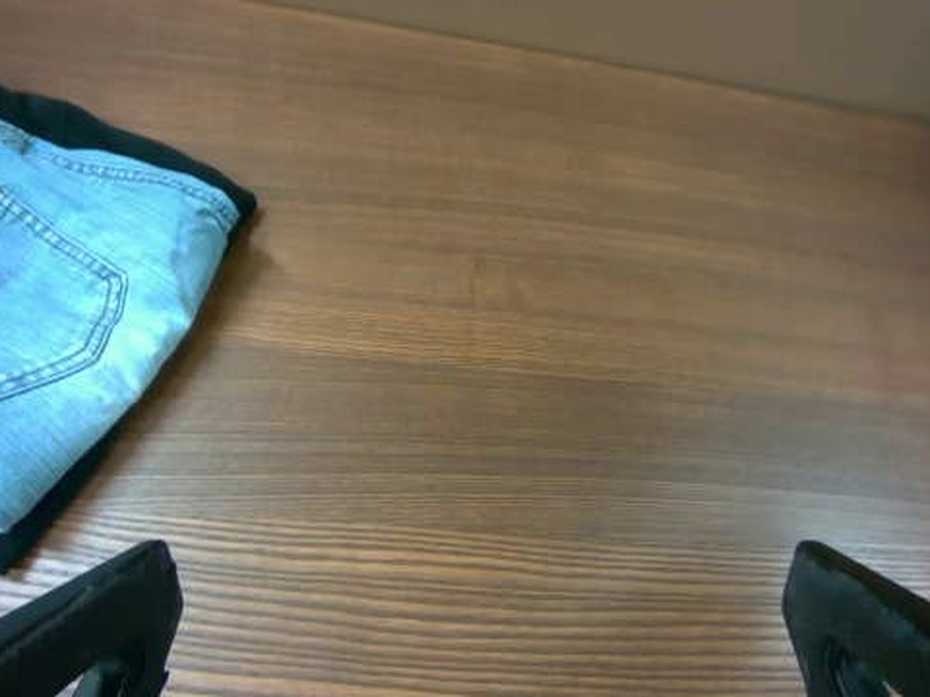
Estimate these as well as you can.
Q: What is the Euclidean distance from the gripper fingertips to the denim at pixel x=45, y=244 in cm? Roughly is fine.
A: about 42 cm
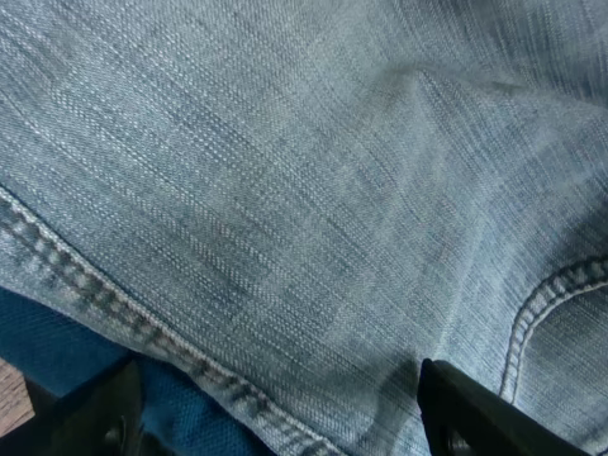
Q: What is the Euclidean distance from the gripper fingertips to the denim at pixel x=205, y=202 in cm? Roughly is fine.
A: about 4 cm
